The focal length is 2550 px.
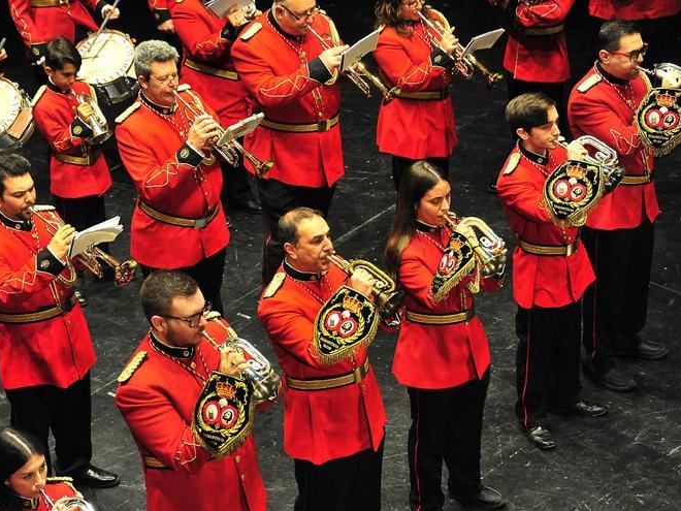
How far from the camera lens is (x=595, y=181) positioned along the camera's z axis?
1131 centimetres

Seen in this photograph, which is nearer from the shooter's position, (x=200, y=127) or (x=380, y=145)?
(x=200, y=127)

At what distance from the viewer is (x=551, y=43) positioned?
15943 mm

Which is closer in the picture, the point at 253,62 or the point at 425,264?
the point at 425,264

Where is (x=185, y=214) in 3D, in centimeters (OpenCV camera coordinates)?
(-77, -20, 1263)

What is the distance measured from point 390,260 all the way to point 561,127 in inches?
285

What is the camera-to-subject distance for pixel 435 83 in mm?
14377

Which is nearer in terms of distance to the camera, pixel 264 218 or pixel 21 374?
pixel 21 374

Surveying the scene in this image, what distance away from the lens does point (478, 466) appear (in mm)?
11518

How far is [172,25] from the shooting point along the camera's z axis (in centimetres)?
1669

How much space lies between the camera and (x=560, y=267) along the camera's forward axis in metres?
11.9

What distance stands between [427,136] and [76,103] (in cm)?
205

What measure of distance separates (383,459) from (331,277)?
2391 mm

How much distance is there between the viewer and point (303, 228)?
32.2ft

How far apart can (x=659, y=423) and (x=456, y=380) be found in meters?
2.03

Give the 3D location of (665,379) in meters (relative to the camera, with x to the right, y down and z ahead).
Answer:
(1.69, 0.64, 13.26)

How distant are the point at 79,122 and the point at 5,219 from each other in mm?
3072

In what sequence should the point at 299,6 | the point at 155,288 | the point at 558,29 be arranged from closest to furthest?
1. the point at 155,288
2. the point at 299,6
3. the point at 558,29

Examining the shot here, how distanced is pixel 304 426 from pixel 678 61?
10.4 m

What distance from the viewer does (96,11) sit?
17.3m

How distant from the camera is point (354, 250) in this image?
1576 cm

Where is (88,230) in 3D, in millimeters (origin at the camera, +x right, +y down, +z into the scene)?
(-1043, -102, 10509)

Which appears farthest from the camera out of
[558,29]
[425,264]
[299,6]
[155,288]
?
[558,29]
